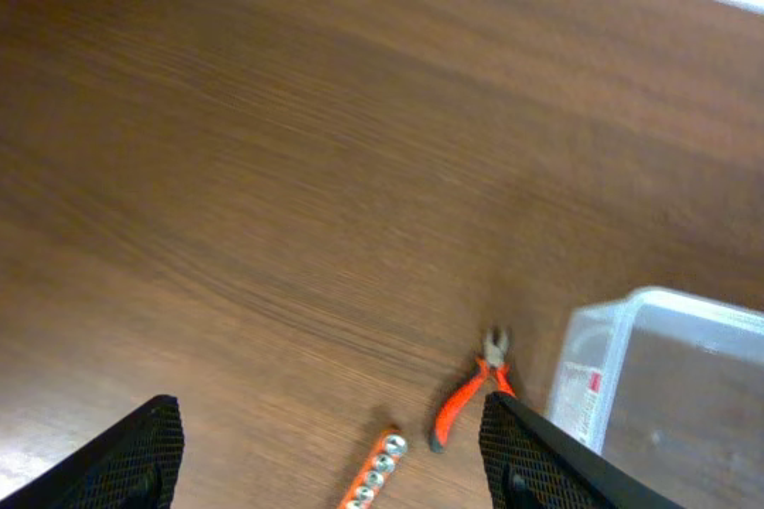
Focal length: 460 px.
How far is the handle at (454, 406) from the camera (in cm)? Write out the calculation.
Real size ≈ 8.2 cm
Opposite edges: (430, 447), (482, 360)
Size in the image = √((482 − 430)² + (447 − 360)²) = 101 px
Depth = focal length × real size ÷ size in the image = 460 × 8.2 ÷ 101 = 37.3 cm
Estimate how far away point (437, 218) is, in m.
0.40
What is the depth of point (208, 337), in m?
0.39
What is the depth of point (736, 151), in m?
0.40
